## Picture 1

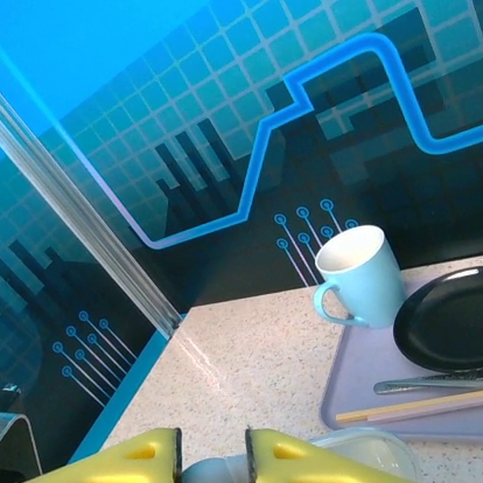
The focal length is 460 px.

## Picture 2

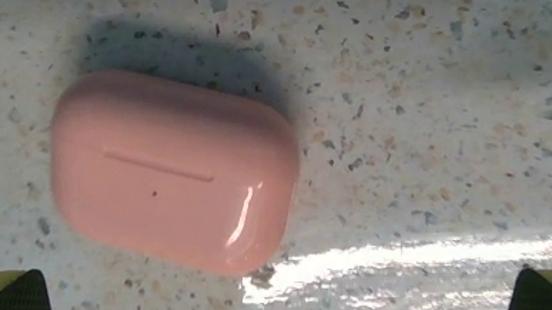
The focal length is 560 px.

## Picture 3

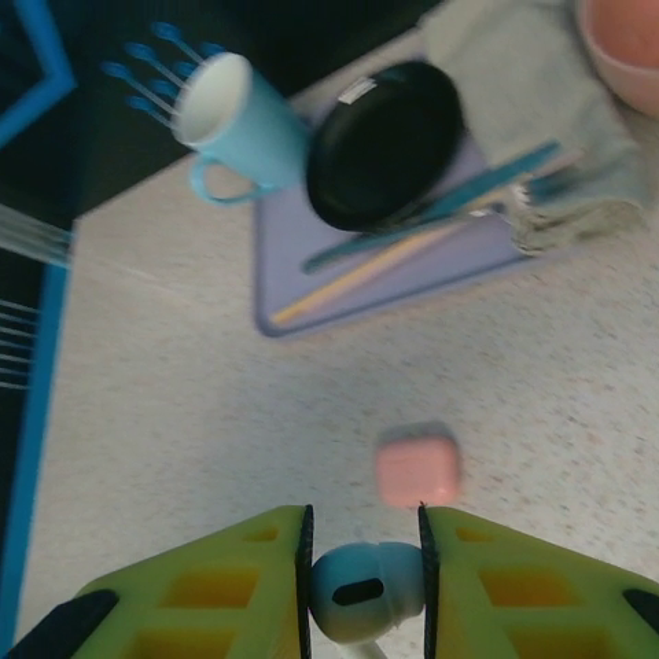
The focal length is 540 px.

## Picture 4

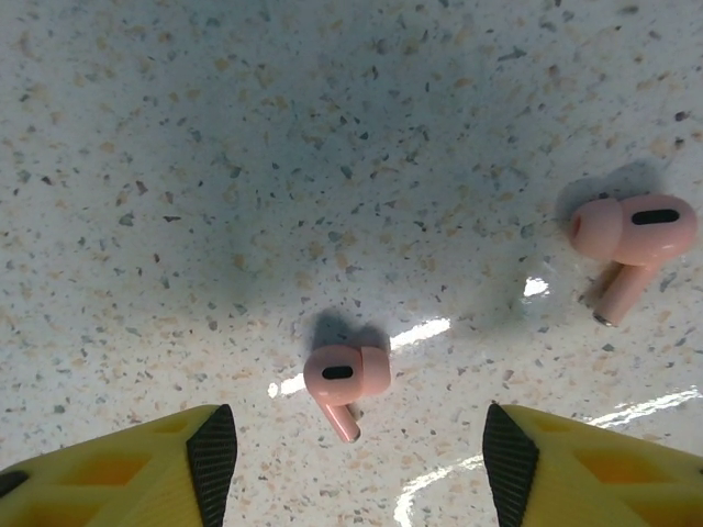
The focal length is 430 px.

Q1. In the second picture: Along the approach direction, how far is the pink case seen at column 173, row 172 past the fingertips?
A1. 34 mm

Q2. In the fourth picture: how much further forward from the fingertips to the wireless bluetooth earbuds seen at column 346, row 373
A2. 14 mm

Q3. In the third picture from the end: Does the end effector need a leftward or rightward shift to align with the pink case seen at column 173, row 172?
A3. Left

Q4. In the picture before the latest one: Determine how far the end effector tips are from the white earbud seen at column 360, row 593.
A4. 11 mm

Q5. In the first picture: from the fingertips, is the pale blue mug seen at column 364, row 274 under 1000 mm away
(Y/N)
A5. Y

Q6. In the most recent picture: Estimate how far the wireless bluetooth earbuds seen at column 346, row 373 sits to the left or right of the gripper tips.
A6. Left: 3 mm

